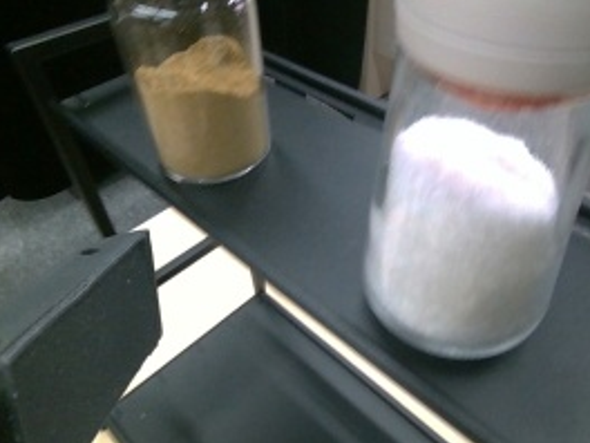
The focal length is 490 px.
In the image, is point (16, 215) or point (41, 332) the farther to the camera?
point (16, 215)

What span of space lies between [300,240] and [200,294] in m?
0.367

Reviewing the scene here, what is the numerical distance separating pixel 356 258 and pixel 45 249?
57.70 inches

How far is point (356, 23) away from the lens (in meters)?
1.756

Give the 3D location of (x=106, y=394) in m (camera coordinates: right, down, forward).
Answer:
(-0.029, 0.027, 0.080)

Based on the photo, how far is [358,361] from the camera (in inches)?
19.66

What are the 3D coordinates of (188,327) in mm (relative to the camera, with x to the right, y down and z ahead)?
(-116, 118, 559)

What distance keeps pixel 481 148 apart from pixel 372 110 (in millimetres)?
199

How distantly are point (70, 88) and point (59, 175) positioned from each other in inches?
10.08

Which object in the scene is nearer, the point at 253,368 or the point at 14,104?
the point at 253,368

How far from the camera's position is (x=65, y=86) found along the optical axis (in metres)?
1.319

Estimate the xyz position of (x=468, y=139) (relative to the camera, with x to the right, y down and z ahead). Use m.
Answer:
(0.054, -0.025, 0.146)

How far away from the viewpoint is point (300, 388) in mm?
482

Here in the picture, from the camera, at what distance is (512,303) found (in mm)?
178

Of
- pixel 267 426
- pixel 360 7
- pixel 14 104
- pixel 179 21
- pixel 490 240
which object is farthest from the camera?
pixel 360 7

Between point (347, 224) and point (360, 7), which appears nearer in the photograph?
point (347, 224)

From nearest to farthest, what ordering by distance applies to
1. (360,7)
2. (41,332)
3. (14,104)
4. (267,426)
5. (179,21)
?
(41,332) < (179,21) < (267,426) < (14,104) < (360,7)

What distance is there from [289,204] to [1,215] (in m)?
1.601

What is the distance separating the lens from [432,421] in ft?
1.469

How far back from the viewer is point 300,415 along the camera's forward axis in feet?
1.518

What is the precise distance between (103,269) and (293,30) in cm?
159.8

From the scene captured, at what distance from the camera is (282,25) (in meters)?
1.508

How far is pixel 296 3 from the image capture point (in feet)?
4.909
